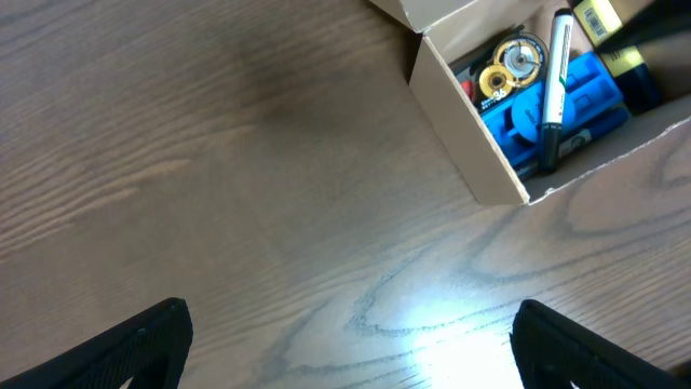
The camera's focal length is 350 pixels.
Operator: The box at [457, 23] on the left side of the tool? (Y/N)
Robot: N.
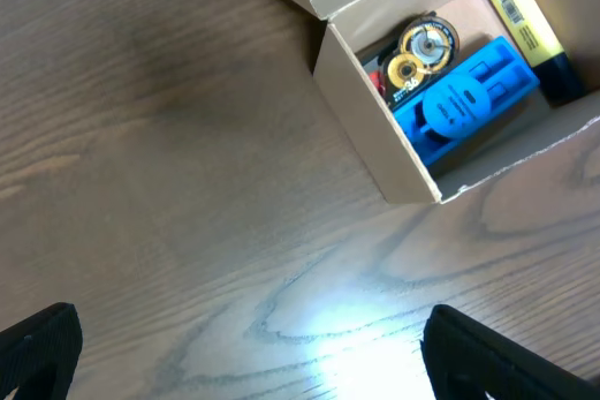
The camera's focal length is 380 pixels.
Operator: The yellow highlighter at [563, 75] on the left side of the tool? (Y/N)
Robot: N.
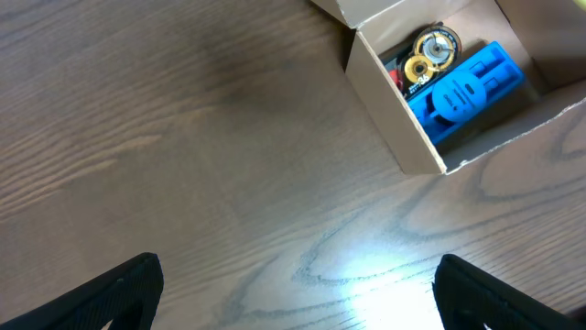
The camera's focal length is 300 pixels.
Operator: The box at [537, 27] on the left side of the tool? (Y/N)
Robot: N.
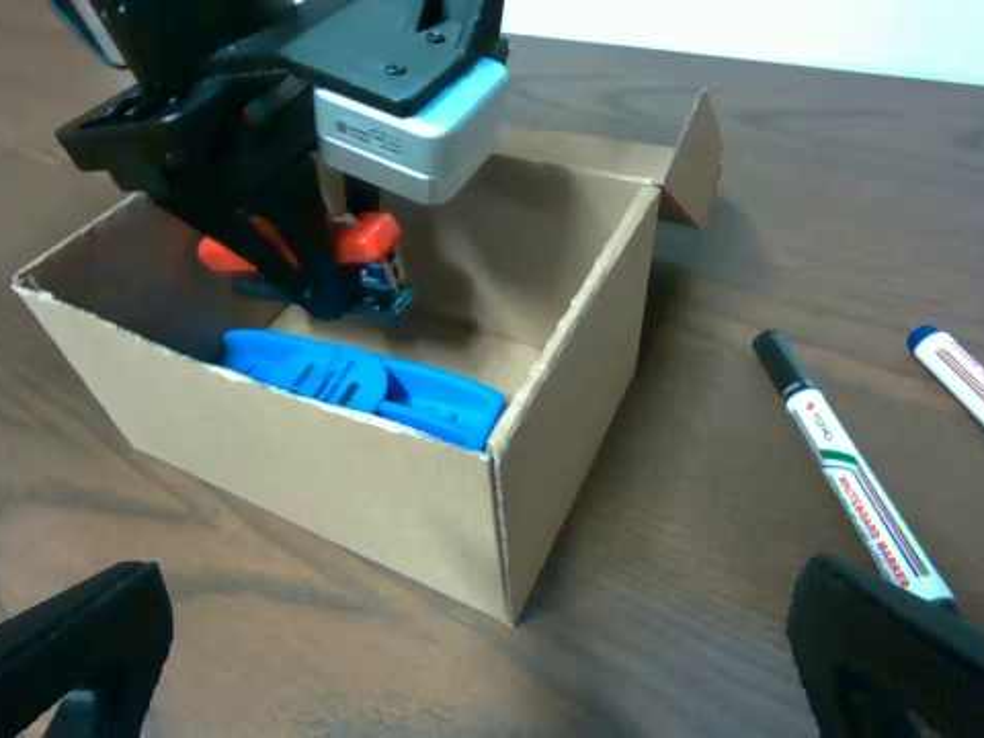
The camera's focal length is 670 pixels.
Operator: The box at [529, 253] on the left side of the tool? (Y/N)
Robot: N.
